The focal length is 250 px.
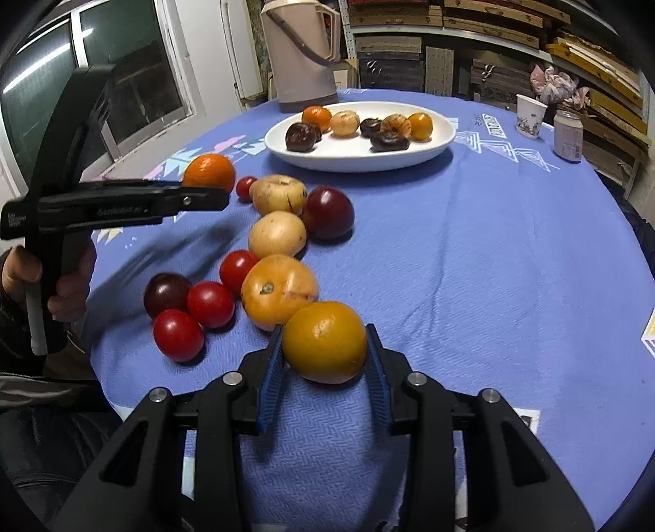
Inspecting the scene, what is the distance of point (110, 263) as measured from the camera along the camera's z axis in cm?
23.2

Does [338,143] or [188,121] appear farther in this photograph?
[188,121]

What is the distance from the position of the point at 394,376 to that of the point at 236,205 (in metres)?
0.240

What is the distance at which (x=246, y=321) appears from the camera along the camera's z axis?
0.513ft

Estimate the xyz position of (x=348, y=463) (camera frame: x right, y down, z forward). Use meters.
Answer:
(0.011, 0.089, 0.090)

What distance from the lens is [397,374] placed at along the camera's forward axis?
8.1cm

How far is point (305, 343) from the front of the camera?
99mm

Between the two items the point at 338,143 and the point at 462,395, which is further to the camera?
the point at 338,143

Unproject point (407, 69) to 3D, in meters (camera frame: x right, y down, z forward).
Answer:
(0.480, -1.134, 1.030)

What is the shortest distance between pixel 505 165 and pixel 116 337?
47.6cm

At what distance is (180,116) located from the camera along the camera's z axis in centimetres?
114.4

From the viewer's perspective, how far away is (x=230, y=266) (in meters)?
0.158

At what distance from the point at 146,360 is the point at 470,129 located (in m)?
0.551

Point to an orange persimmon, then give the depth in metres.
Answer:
(279,291), 0.128 metres

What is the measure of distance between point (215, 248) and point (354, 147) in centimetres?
21.6

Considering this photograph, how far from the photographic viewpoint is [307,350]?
9.9cm

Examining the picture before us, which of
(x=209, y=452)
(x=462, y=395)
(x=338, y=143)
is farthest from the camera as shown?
(x=338, y=143)

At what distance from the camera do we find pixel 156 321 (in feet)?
0.409

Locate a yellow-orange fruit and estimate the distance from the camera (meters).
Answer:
(324, 342), 0.098 meters
